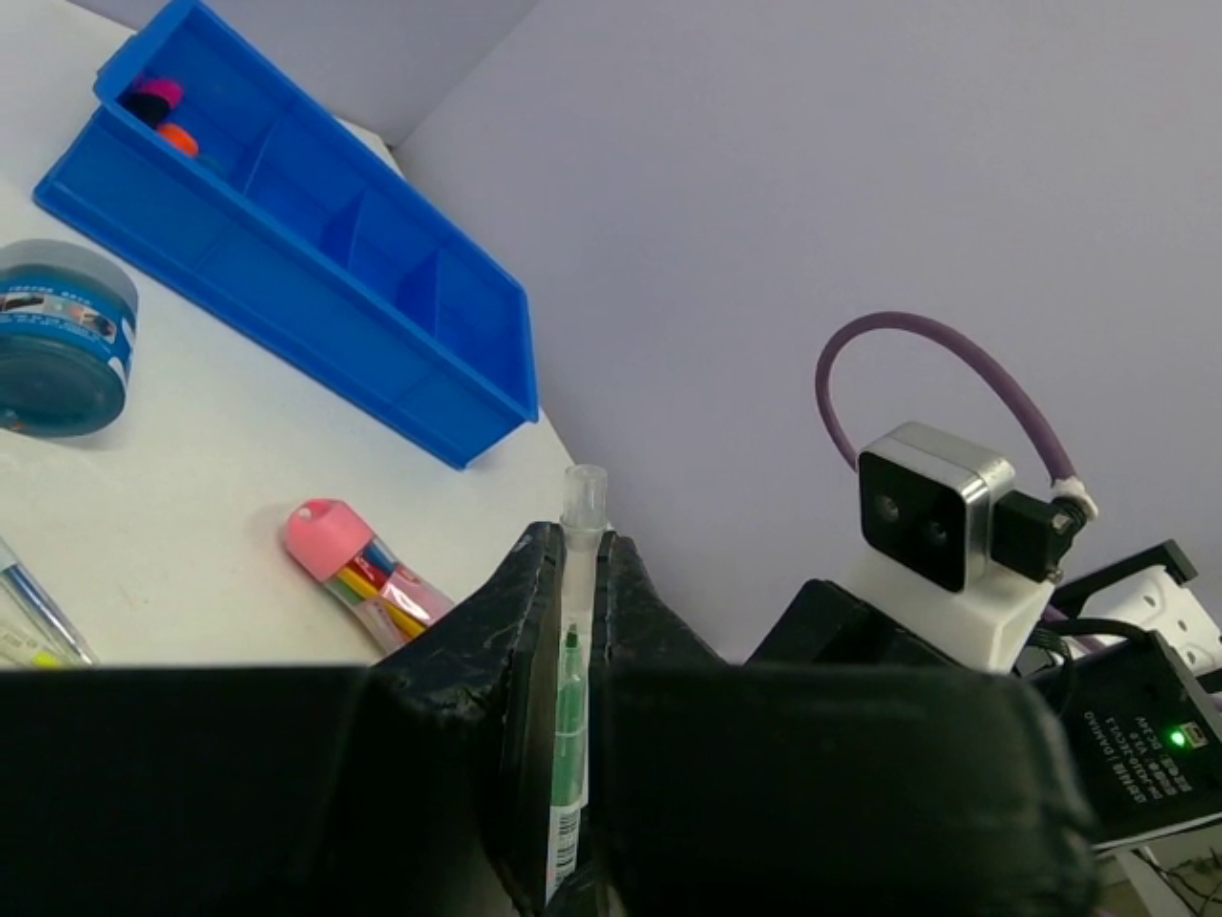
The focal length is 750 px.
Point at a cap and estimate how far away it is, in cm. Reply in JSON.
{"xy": [325, 533], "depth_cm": 42.6}
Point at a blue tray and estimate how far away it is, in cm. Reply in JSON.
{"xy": [291, 234], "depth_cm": 45.9}
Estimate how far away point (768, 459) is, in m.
0.773
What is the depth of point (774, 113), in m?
0.730
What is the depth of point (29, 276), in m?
0.332
